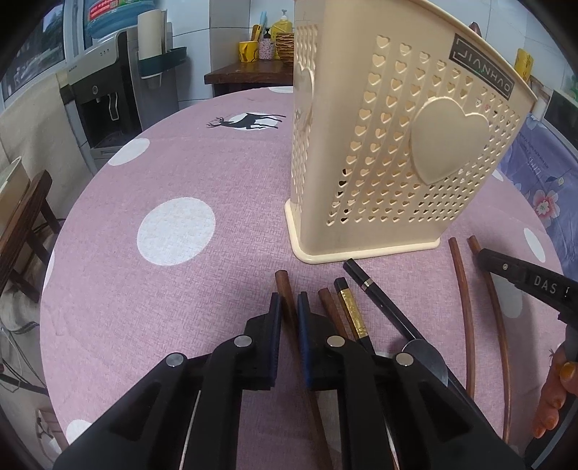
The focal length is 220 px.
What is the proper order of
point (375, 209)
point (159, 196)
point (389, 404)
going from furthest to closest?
1. point (159, 196)
2. point (375, 209)
3. point (389, 404)

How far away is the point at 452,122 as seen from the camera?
66 mm

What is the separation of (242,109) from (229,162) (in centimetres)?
16.6

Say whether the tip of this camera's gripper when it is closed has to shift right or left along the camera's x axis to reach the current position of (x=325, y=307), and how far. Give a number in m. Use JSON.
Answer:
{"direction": "right", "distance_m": 0.022}

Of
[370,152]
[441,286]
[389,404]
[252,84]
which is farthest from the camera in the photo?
[252,84]

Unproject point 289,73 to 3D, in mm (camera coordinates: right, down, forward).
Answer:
(1, -529, 544)

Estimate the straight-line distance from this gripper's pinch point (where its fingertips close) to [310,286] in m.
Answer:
0.017

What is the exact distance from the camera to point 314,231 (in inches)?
4.97

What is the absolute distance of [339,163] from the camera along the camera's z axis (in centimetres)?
8.6

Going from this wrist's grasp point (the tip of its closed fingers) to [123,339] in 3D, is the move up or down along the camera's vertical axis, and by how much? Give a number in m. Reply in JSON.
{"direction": "down", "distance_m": 0.028}

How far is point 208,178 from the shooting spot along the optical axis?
19.6 centimetres

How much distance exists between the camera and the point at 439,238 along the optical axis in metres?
0.163

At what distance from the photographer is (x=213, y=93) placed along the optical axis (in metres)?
0.659

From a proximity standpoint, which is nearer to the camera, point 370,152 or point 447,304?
point 370,152

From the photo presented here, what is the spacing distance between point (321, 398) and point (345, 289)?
67mm

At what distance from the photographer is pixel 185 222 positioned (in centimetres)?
16.3

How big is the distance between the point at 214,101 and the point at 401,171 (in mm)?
388

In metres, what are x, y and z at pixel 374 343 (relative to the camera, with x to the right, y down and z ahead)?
(0.051, 0.061, 0.118)

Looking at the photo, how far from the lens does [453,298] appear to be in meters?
0.136

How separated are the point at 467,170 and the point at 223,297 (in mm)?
168

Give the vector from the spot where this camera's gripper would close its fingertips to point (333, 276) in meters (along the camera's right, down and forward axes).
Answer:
(0.029, -0.013, 0.014)

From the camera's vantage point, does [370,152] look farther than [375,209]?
No

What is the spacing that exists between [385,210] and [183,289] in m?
0.135

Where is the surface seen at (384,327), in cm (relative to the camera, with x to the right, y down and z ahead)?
(6.0, 5.3, 12.4)

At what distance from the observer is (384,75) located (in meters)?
0.053

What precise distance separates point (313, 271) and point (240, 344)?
81mm

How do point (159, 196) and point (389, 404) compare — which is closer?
point (389, 404)
